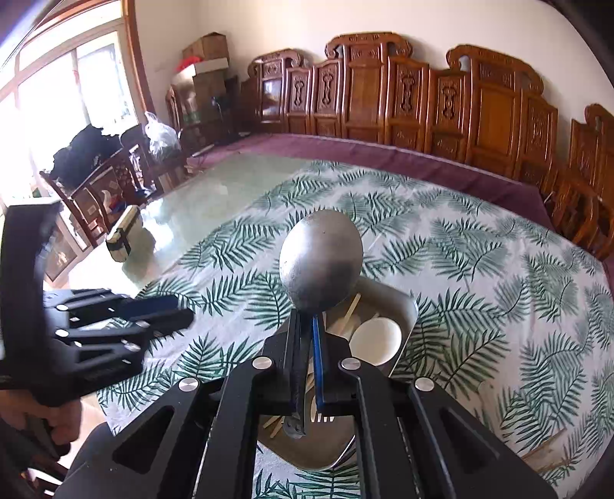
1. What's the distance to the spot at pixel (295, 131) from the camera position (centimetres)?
140.5 centimetres
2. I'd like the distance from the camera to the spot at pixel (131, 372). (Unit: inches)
3.6 inches
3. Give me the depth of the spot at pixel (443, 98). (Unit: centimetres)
79.3 centimetres
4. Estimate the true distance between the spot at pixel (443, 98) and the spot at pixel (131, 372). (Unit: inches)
52.2 inches
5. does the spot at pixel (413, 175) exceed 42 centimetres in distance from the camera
yes
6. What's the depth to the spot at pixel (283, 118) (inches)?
55.7 inches
